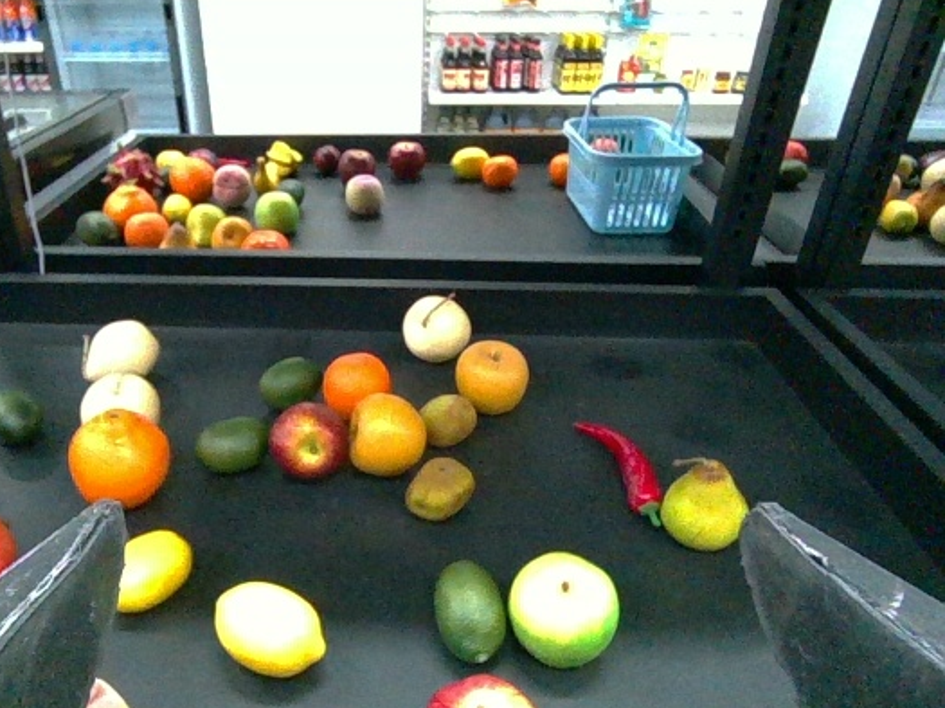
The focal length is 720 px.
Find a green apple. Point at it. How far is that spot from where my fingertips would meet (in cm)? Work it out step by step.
Where the fingertips would meet: pixel (425, 528), depth ≈ 10.0 cm
Green apple: pixel (564, 609), depth ≈ 54.1 cm
Forward = object depth - fingertip depth = 54.1 - 10.0 = 44.1 cm
Right of the fingertips ≈ 14.0 cm
Down from the fingertips ≈ 16.1 cm
Straight-line distance = sqrt(forward^2 + right^2 + down^2) = sqrt(44.1^2 + 14.0^2 + 16.1^2) = 49.0 cm
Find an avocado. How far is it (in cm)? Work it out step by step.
Position in the image: (470, 611)
Edges: (470, 561), (470, 663)
Size in pixels = 663 - 561 = 102 px
True size ≈ 8.2 cm
Distance from the camera = focal length * true size / size in pixels = 720 * 8.2 / 102 = 57.9 cm
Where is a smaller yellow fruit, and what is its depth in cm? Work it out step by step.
Position in the image: (153, 570)
Edges: (155, 530), (155, 608)
Size in pixels = 608 - 530 = 78 px
True size ≈ 6.5 cm
Distance from the camera = focal length * true size / size in pixels = 720 * 6.5 / 78 = 60.0 cm
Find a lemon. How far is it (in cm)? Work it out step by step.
Position in the image: (269, 627)
Edges: (215, 629), (323, 629)
Size in pixels = 323 - 215 = 108 px
True size ≈ 8.5 cm
Distance from the camera = focal length * true size / size in pixels = 720 * 8.5 / 108 = 56.7 cm
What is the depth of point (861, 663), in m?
0.079
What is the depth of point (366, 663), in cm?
56.7
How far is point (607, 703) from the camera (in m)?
0.530
